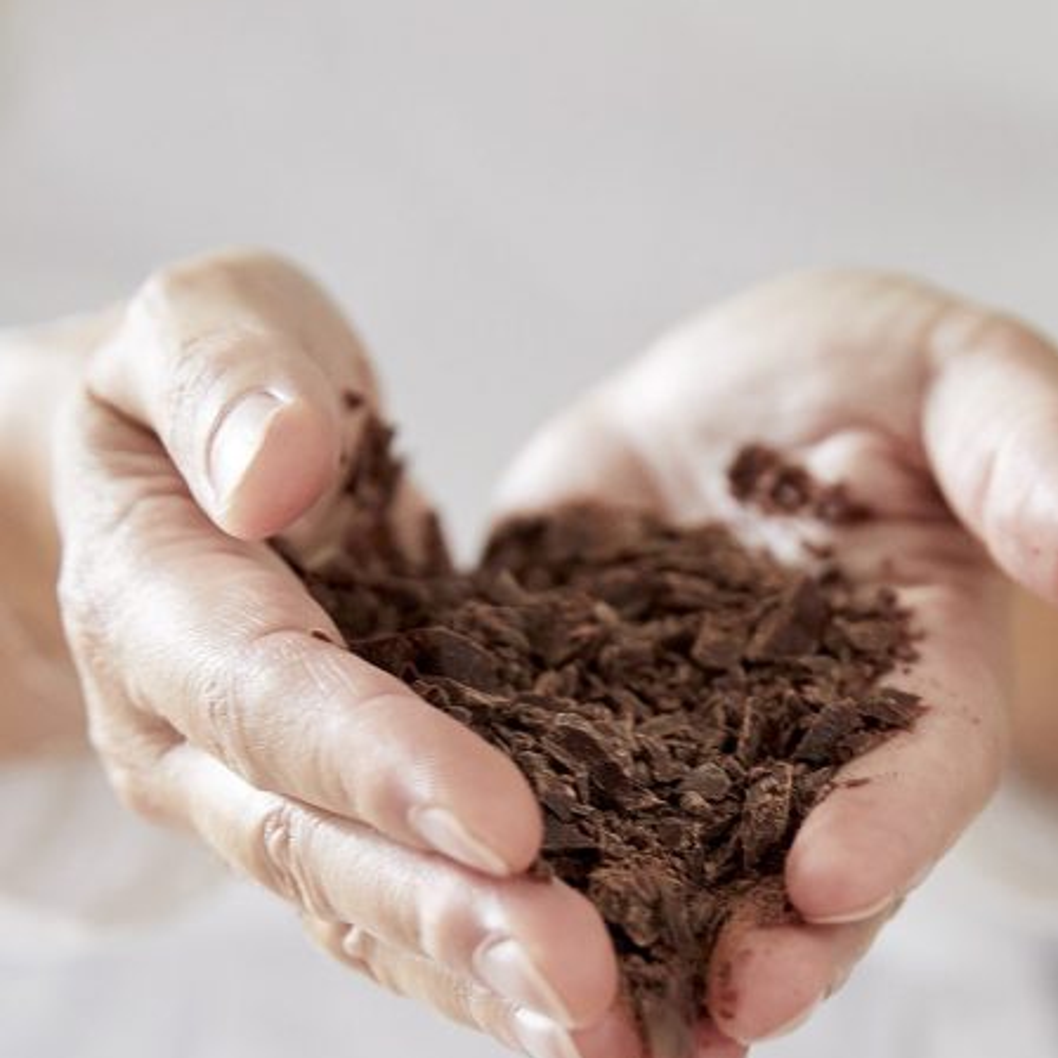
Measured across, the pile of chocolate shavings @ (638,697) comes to 75 millimetres.
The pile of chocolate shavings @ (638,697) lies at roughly 431 millimetres from the camera.
